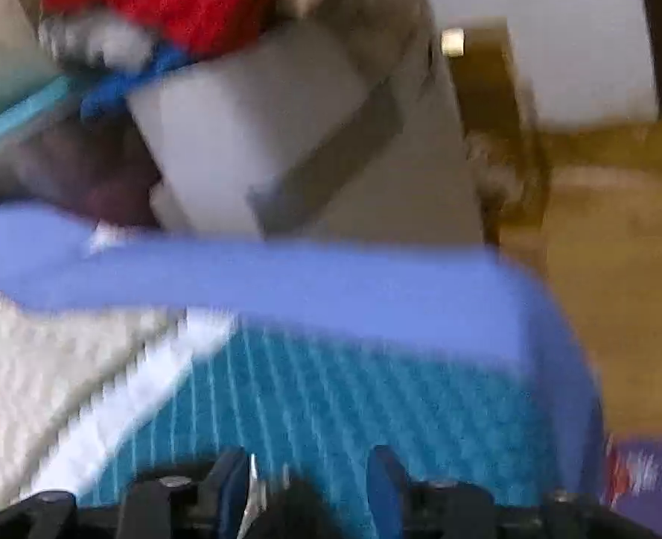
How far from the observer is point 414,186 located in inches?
25.04

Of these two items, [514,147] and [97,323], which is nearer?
[97,323]

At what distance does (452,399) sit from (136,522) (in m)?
0.169

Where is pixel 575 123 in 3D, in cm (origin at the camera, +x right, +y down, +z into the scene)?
(64.9, -40.1, 136.1)

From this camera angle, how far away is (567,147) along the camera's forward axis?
4.670ft

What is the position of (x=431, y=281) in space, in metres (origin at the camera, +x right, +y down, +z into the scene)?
(0.053, 0.006, 0.290)

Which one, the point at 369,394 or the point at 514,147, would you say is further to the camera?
the point at 514,147

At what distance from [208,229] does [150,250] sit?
0.226 feet

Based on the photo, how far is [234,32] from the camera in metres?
0.359

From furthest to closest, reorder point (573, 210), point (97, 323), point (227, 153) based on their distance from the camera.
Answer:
1. point (573, 210)
2. point (227, 153)
3. point (97, 323)

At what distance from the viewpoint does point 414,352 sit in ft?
0.826

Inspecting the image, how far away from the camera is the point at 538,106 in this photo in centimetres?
137.2

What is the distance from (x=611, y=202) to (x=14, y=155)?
4.442 ft

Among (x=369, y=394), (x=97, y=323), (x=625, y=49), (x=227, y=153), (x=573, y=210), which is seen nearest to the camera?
(x=369, y=394)

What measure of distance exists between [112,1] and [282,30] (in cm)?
13.0

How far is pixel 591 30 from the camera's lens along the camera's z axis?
3.832ft

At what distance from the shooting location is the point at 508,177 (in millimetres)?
1256

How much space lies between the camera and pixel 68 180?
0.524m

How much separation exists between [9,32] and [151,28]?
0.180m

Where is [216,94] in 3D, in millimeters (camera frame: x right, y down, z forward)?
(-82, -129, 389)

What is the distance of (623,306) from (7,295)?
1101 millimetres

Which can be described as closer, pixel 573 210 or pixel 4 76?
pixel 4 76

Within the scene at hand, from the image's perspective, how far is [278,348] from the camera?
28.3 cm
